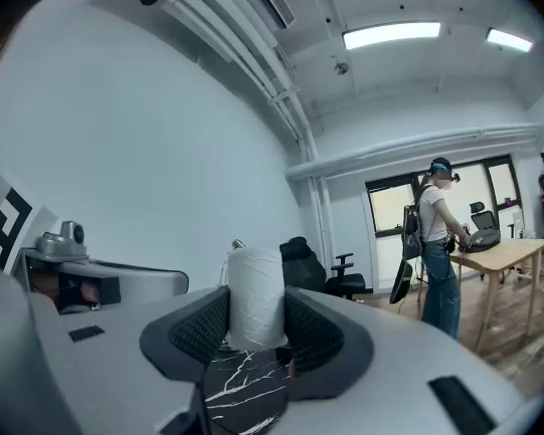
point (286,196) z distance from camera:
7.2 ft
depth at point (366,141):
6.9 ft
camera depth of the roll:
0.3 ft
